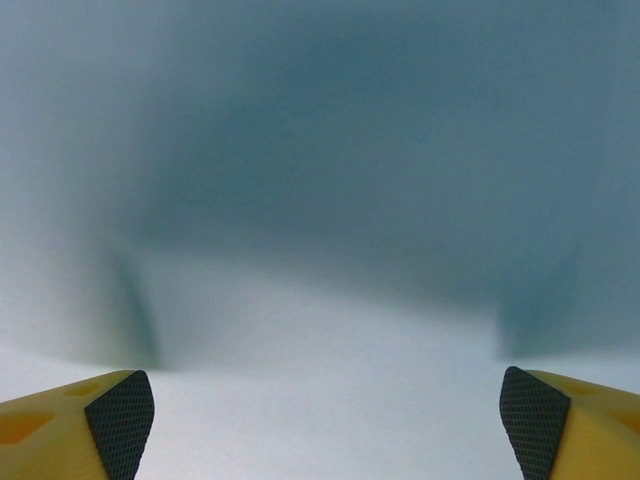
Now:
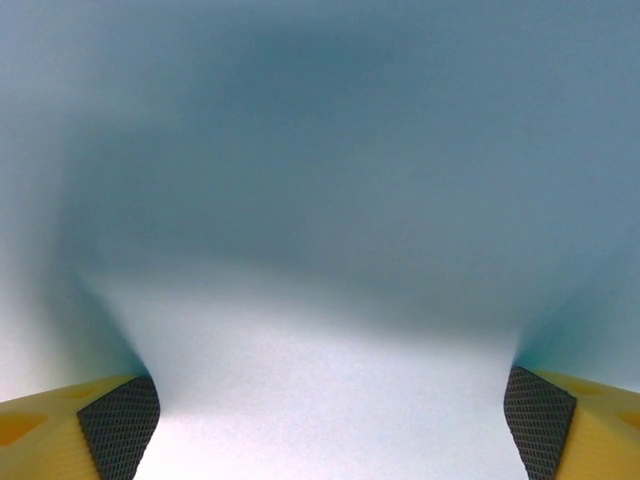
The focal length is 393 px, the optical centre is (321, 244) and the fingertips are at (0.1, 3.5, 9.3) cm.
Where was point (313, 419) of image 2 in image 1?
[306, 393]
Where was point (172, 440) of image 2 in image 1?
[177, 413]
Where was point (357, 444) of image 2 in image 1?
[347, 418]
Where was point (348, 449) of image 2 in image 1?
[338, 424]
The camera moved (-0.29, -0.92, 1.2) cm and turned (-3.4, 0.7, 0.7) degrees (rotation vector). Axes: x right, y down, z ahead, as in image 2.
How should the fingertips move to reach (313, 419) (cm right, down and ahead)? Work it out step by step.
Match in image 1: (306, 393)
Lens distortion: small
With the camera's turn undone = (306, 393) rotated by (3.4, -0.7, -0.7) degrees = (303, 367)
Disparity in y = 367 - 419 = -52 px
Pixels from centre = 367 - 244 = 123 px
Depth = (focal length × move down - pixels from centre × move ahead) / disparity = (393 × (-0.92) - 123 × 1.2) / (-52) = (-361.56 - 147.6) / (-52) = -509.16 / (-52) = 9.8 cm
Right of the camera = (x - centre x) × depth / focal length = (313 - 321) × 9.8 / 393 = -0.2 cm
Down from the camera = (y - centre y) × depth / focal length = (419 - 244) × 9.8 / 393 = 4.4 cm
Offset = (right, down, depth) - fingertips = (-0.2, 4.4, 9.8) - (0.1, 3.5, 9.3) = (-0.3, 0.9, 0.5) cm
Is that point where the fingertips would close? maybe
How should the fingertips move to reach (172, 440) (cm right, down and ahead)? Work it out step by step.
Match in image 1: (177, 413)
Lens distortion: small
With the camera's turn undone = (177, 413) rotated by (3.4, -0.7, -0.7) degrees = (177, 388)
Disparity in y = 388 - 440 = -52 px
Pixels from centre = 388 - 244 = 144 px
Depth = (focal length × move down - pixels from centre × move ahead) / disparity = (393 × (-0.92) - 144 × 1.2) / (-52) = (-361.56 - 172.8) / (-52) = -534.36 / (-52) = 10.3 cm
Right of the camera = (x - centre x) × depth / focal length = (172 - 321) × 10.3 / 393 = -3.9 cm
Down from the camera = (y - centre y) × depth / focal length = (440 - 244) × 10.3 / 393 = 5.1 cm
Offset = (right, down, depth) - fingertips = (-3.9, 5.1, 10.3) - (0.1, 3.5, 9.3) = (-4.0, 1.6, 1.0) cm
Is that point where the fingertips would close? no
